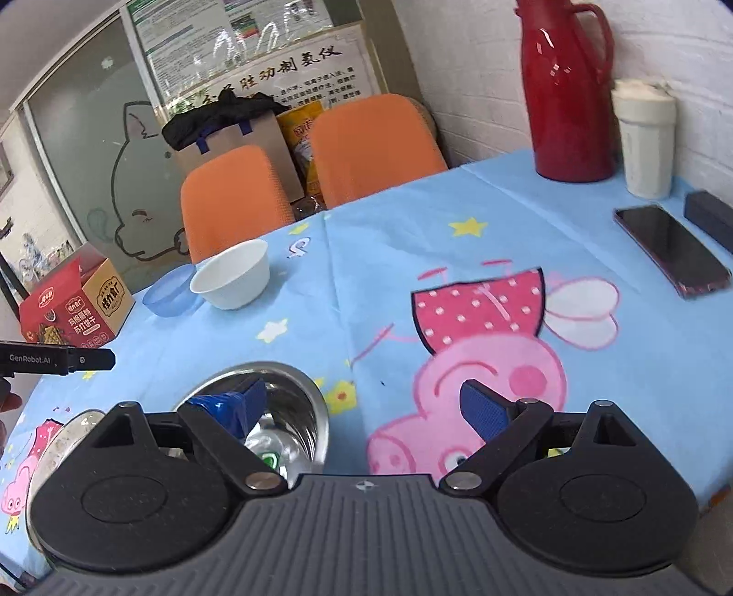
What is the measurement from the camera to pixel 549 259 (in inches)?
11.62

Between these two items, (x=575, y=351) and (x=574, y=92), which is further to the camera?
(x=574, y=92)

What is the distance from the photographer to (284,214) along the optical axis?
3.040 ft

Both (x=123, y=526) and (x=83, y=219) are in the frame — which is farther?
(x=83, y=219)

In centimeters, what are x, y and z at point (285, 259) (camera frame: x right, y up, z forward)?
(-11.6, 5.4, 47.2)

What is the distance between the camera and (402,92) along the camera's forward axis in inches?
49.49

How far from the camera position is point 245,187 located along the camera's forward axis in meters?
0.917

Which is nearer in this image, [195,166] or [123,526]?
[123,526]

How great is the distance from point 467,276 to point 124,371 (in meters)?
0.446

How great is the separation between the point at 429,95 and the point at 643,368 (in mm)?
1311

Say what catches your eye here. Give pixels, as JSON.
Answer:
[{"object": "phone", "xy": [671, 250]}, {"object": "dark case", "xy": [710, 220]}, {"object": "steel plate", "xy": [60, 440]}]

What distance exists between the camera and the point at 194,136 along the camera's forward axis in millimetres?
1058

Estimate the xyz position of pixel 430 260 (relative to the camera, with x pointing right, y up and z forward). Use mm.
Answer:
(66, 39, 357)

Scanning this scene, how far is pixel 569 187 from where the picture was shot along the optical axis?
1.310ft

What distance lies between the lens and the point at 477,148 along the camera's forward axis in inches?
37.91

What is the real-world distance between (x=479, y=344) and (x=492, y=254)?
123mm

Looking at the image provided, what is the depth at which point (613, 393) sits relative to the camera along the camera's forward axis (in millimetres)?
171

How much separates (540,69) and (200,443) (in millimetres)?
527
